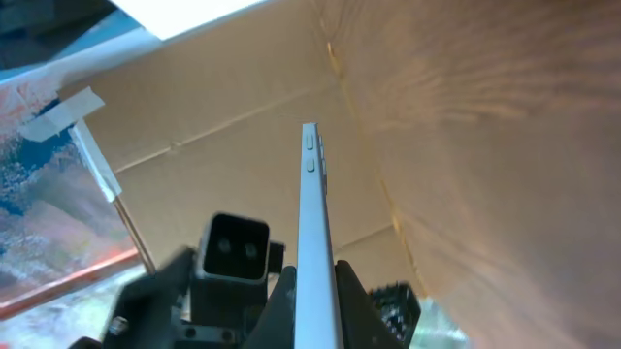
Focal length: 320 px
camera to the spot at pixel (336, 24) distance pls
(in m) Return JSON.
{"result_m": 0.622}
Quick one: the spot at pixel (100, 260) or the spot at pixel (571, 192), which is farther out from the camera? Return JSON.
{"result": "spot at pixel (100, 260)"}
Work out how far the spot at pixel (245, 70) is from the spot at pixel (100, 260). (in m) Return JSON.
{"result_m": 0.585}
At what distance from the camera does the spot at pixel (350, 111) appear? (in m) Return JSON.
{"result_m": 0.752}
